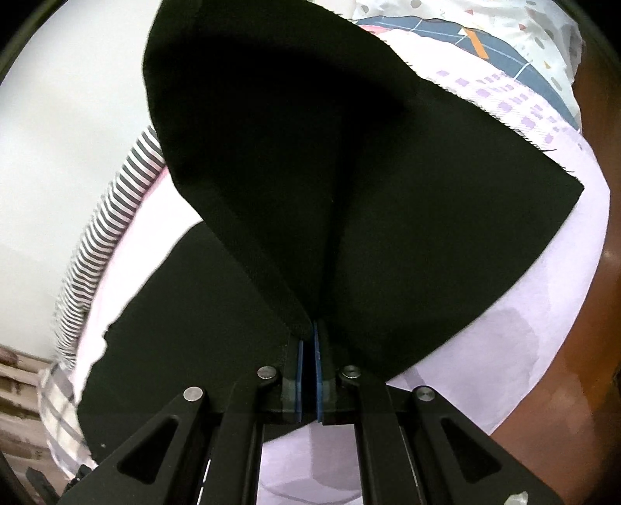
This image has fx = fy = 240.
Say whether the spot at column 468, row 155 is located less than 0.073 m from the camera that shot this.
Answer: no
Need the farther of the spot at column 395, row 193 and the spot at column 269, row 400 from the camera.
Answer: the spot at column 395, row 193
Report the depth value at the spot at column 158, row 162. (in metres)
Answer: 0.369 m
